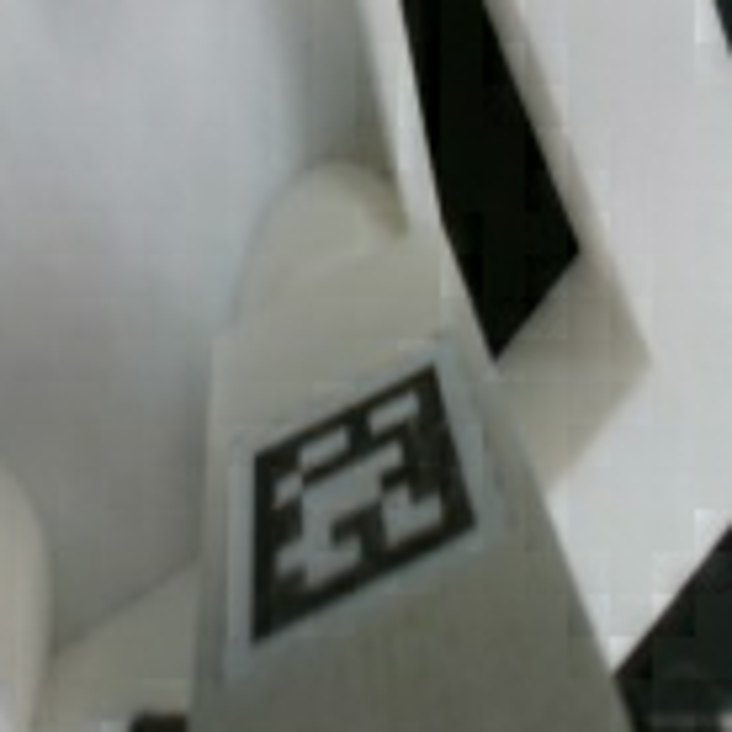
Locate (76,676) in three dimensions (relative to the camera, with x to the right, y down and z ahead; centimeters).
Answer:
(-4.7, 2.8, 13.8)

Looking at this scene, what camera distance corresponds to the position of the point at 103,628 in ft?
0.47

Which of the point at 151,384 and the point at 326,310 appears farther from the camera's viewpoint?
the point at 151,384

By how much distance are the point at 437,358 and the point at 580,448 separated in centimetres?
4.2

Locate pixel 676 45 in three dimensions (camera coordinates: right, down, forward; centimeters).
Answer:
(4.0, -2.3, 10.7)

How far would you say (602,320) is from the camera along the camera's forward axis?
128 millimetres

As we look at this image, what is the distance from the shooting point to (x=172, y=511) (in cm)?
14.1

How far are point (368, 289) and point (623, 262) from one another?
0.119 ft

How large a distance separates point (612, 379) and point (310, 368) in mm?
50

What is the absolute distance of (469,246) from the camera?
0.14 metres

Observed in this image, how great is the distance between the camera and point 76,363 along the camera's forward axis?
0.13 metres

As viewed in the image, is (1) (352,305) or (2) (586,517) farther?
(2) (586,517)

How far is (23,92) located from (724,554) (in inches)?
5.07

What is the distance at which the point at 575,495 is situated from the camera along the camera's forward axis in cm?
11.9

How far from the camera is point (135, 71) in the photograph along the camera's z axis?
0.415 feet

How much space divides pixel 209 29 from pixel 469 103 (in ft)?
0.14

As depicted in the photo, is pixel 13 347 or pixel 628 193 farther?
pixel 13 347

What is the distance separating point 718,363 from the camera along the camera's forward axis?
0.381ft

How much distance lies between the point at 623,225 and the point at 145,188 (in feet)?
0.23

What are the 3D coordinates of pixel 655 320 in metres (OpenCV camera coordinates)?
(0.039, -0.003, 0.114)

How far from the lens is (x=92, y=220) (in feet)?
0.43
